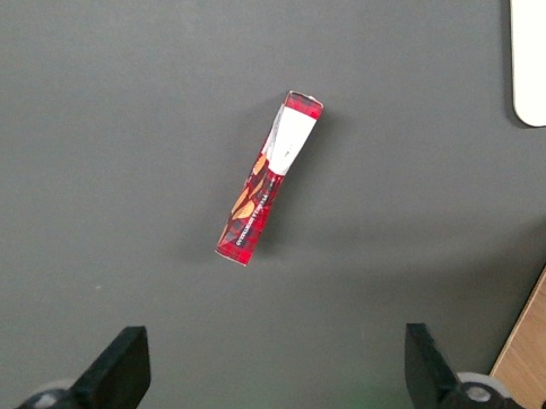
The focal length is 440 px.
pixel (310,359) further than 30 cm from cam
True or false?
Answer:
True
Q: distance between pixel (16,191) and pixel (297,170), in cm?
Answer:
38.4 cm
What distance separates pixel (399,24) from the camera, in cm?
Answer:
54.6 cm
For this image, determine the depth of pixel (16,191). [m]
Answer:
0.621 m
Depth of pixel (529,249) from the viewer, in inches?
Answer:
23.7 in
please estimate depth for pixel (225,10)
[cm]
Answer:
55.5 cm
